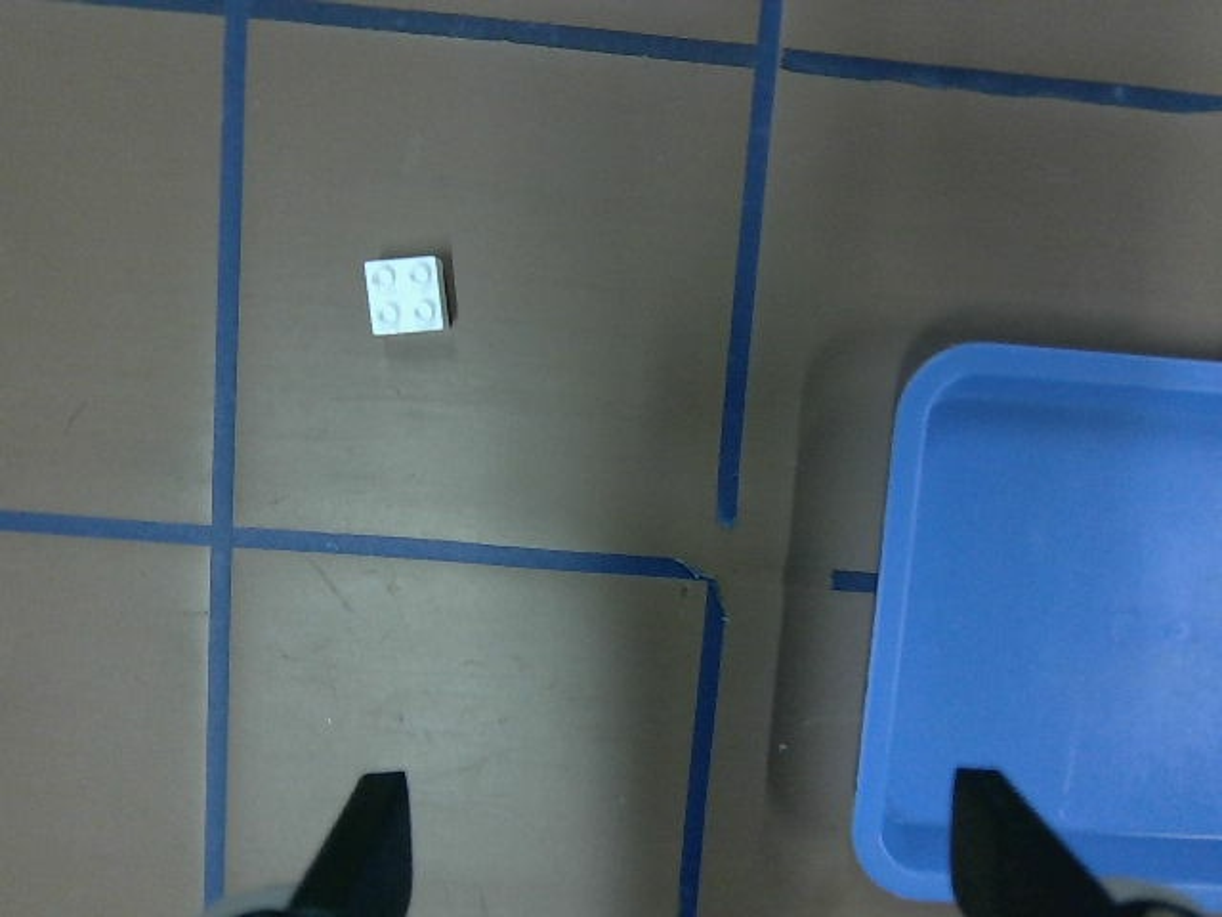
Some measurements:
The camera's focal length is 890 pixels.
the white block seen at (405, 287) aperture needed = 3.6 centimetres.
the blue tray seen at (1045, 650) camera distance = 44.4 centimetres.
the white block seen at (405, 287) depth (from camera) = 40.3 centimetres.
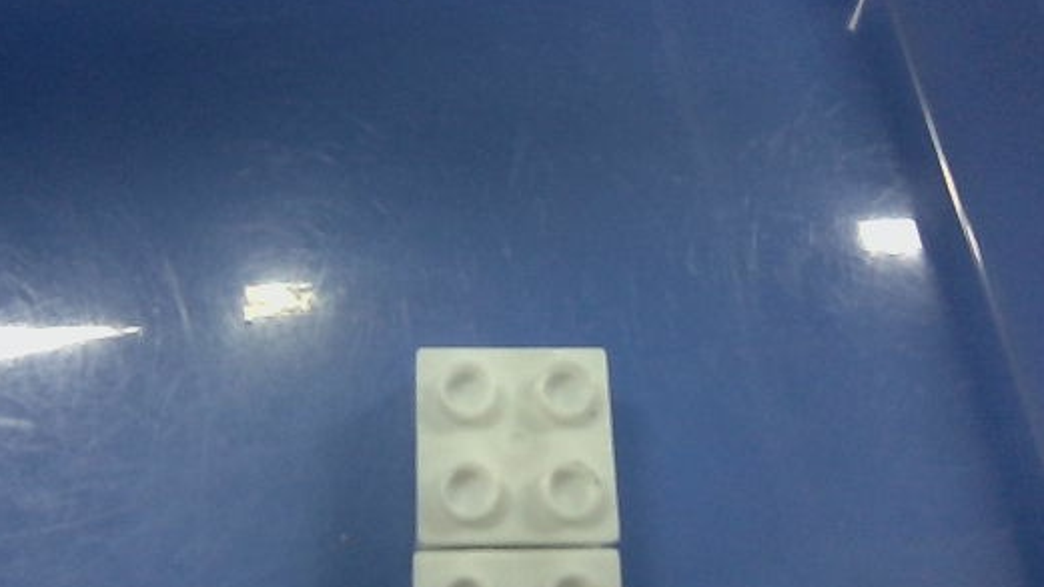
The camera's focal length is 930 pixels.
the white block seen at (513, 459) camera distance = 14.9 centimetres.
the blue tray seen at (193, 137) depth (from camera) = 18.7 centimetres.
